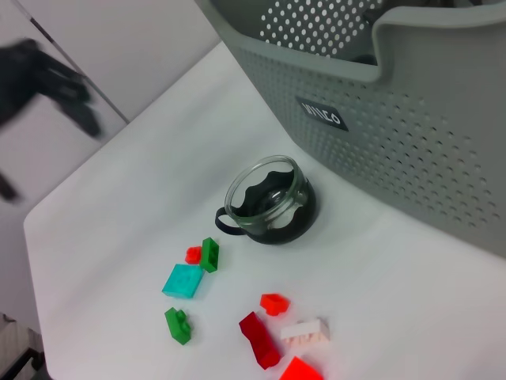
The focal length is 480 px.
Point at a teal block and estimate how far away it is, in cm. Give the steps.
Location: (183, 281)
Edge pixels: (175, 296), (191, 265)
Size in the image = √((191 - 175)² + (296 - 265)²) = 35 px
Physical size ≈ 3.2 cm
Depth = focal length × physical size / size in the image = 480 × 3.2 / 35 = 43.9 cm
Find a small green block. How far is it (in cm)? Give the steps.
Location: (209, 247)
Edge pixels: (207, 270), (212, 239)
Size in the image = √((212 - 207)² + (270 - 239)²) = 31 px
Physical size ≈ 3.1 cm
Depth = focal length × physical size / size in the image = 480 × 3.1 / 31 = 48.0 cm
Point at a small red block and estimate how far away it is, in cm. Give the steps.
Location: (274, 304)
Edge pixels: (260, 304), (289, 304)
Size in the image = 289 - 260 = 29 px
Physical size ≈ 2.3 cm
Depth = focal length × physical size / size in the image = 480 × 2.3 / 29 = 38.1 cm
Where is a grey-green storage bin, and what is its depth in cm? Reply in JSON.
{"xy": [408, 127], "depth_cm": 25.9}
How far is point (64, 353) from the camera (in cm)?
49.4
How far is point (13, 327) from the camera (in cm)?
207.1
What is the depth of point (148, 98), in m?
0.818
